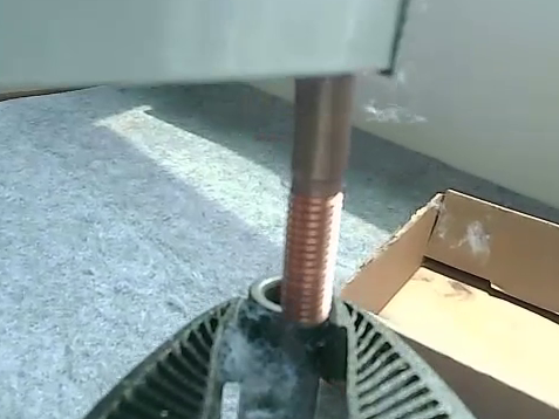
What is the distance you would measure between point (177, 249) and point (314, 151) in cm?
28.9

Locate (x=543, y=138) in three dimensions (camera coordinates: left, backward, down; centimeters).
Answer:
(-23.2, -45.1, -6.2)

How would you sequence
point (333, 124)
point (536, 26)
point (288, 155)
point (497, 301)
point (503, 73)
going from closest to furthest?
point (333, 124), point (497, 301), point (536, 26), point (503, 73), point (288, 155)

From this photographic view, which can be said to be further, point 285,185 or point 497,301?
point 285,185

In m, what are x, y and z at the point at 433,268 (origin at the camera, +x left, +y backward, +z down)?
(-0.106, -0.360, 0.041)

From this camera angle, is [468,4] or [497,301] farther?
[468,4]

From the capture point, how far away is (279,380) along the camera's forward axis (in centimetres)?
11.1

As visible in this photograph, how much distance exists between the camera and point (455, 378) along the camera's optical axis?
225 millimetres

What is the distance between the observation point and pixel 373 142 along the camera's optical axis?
56.8 centimetres

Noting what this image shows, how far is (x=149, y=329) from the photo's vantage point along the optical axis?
12.09 inches

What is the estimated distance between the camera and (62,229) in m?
0.40

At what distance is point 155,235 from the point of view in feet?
1.28

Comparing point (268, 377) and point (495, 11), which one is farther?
point (495, 11)

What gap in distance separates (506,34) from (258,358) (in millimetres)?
436

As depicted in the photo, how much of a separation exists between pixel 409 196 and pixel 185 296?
0.23 metres

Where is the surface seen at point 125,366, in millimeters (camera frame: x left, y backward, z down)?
(79, -282, 82)

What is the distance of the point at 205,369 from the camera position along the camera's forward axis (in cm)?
10.1

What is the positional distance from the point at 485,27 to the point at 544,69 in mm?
66

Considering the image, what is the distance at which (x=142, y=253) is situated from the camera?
372 mm

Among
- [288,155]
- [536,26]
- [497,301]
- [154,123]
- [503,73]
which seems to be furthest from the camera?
[154,123]

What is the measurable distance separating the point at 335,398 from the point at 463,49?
0.36m

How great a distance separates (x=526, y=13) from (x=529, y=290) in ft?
0.81

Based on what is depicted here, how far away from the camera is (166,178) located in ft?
1.55
